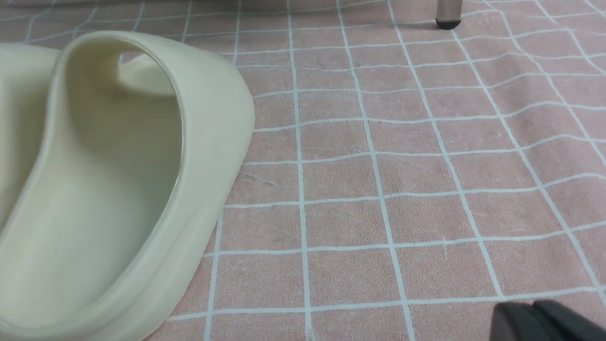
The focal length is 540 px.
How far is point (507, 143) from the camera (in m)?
0.37
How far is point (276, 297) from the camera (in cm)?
28.4
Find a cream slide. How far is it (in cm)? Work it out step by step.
Location: (95, 257)
Edge pixels: (30, 176), (208, 239)
Span in pixels = √((208 - 30)² + (239 - 176)²) = 189 px
Real span ≈ 10.3 cm
Depth = focal length · real span / span in pixels = 540 · 10.3 / 189 = 29.4 cm
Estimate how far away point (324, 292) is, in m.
0.29
